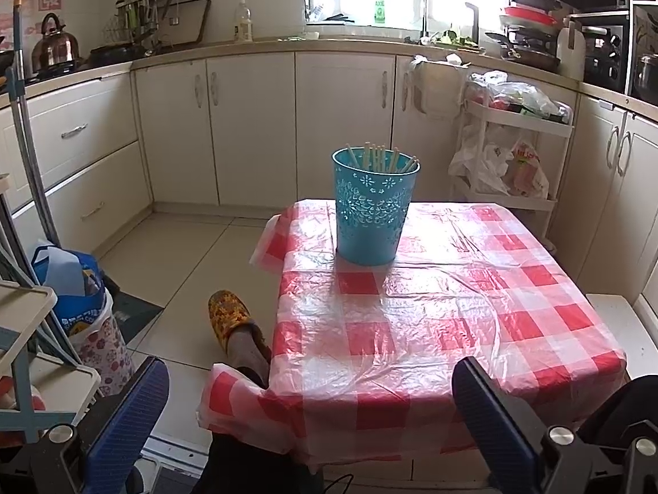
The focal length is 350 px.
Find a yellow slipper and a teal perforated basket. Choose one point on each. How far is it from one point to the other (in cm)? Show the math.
Yellow slipper: at (229, 313), depth: about 95.4 cm
Teal perforated basket: at (372, 202), depth: about 49.5 cm
Offset in the image plane: about 38.6 cm
Depth offset = 95.4 - 49.5 = 45.9 cm
Distance = sqrt(offset in the image plane^2 + depth offset^2) = sqrt(38.6^2 + 45.9^2) = 60.0 cm
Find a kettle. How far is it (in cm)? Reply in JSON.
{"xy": [58, 47], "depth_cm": 104.3}
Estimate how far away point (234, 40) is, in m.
1.60
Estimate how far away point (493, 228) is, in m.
0.67
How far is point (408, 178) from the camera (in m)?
0.48
